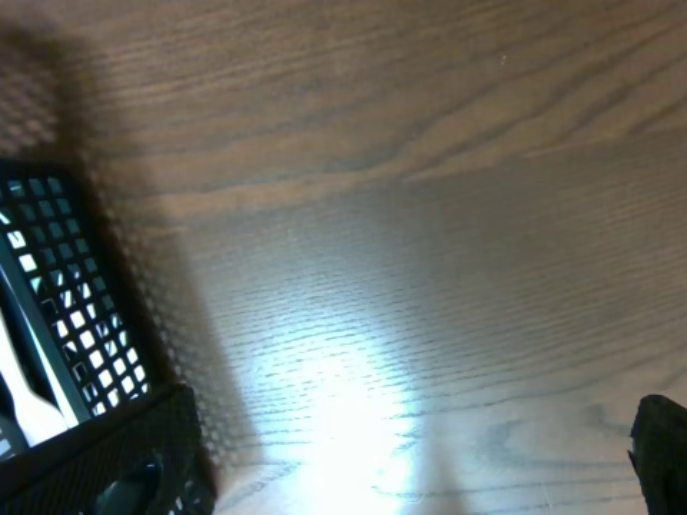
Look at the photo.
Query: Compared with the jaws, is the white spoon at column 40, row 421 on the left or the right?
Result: left
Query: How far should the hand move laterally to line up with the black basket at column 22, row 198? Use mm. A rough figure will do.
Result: left by 202
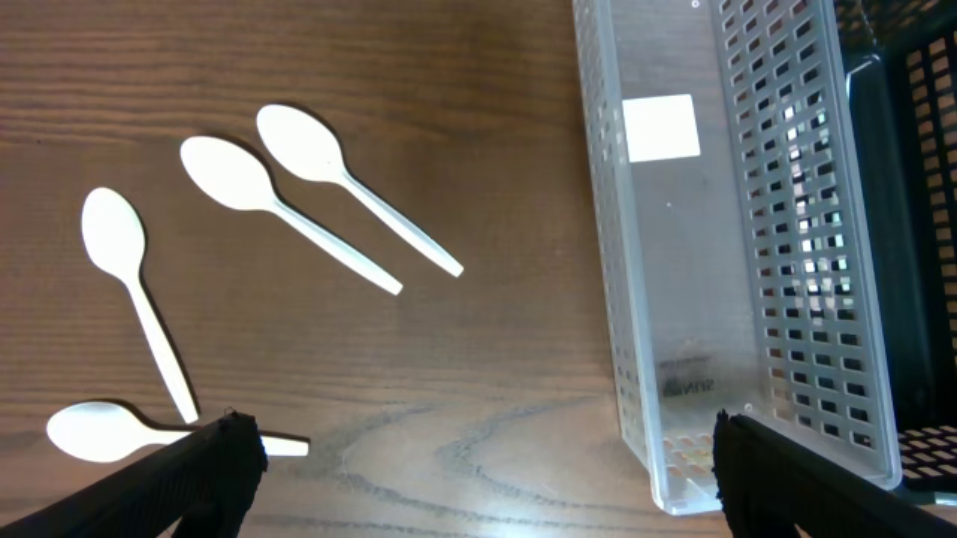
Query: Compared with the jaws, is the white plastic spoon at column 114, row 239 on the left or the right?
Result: left
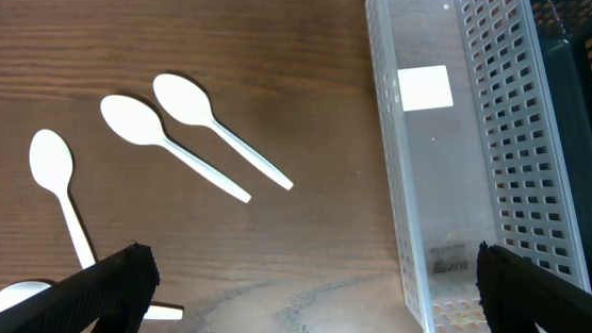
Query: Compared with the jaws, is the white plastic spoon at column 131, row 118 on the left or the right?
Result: left
